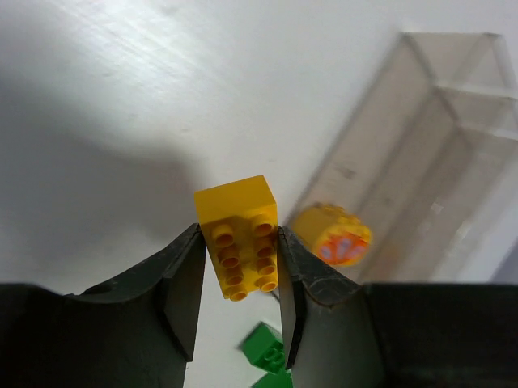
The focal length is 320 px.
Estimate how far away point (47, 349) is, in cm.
4.1
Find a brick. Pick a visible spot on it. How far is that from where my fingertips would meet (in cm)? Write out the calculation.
Where the fingertips would meet: pixel (241, 232), depth ≈ 14.9 cm
Brick: pixel (236, 234), depth ≈ 13.2 cm
Ahead = object depth - fingertip depth = 13.2 - 14.9 = -1.7 cm
Right of the fingertips ≈ -0.1 cm
Down from the fingertips ≈ -0.1 cm
Total distance = √(ahead² + right² + down²) = √((-1.7)² + (-0.1)² + (-0.1)²) = 1.7 cm
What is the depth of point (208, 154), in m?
0.195
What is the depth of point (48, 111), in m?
0.143
